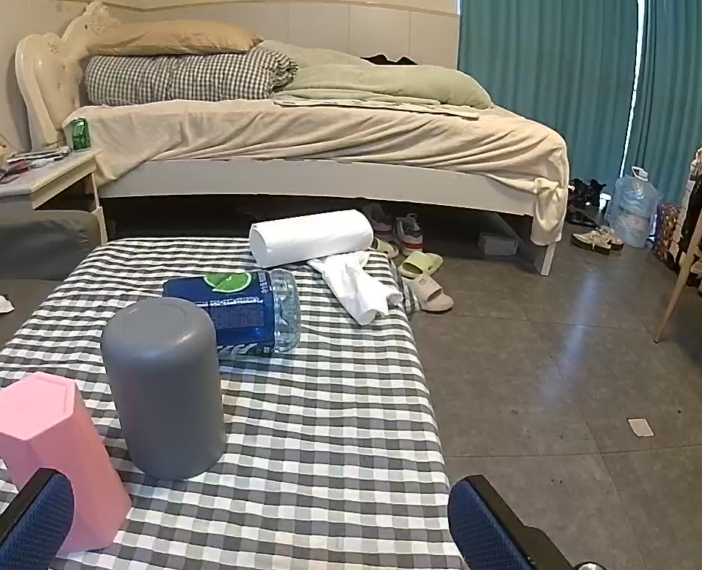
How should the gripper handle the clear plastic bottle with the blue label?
Grip it gently around its body so that the thin plastic is not crushed.

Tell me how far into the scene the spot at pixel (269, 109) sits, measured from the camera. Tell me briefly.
The spot at pixel (269, 109) sits about 1.5 meters away.

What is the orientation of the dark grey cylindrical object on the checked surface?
Standing upright

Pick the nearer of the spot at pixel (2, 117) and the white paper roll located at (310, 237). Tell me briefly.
The closer one is the white paper roll located at (310, 237).

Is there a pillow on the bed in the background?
Yes, there is a pillow on the bed.

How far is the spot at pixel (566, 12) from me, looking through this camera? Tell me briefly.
The depth is 2.7 meters.

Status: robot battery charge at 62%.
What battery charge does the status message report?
The status message reports a battery charge of 62%.

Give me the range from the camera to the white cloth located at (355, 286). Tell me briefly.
I'd estimate 0.5 meters.

